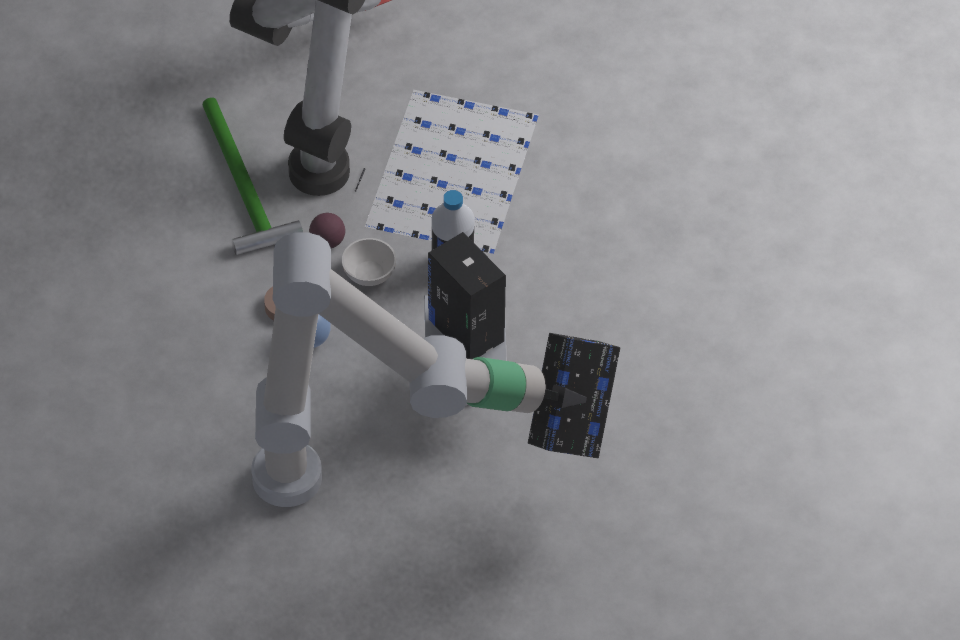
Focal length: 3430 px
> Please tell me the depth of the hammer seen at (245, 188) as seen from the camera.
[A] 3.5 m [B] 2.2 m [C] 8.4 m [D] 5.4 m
[D]
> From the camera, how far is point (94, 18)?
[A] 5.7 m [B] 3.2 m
[A]
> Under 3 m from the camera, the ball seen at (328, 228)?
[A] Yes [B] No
[B]
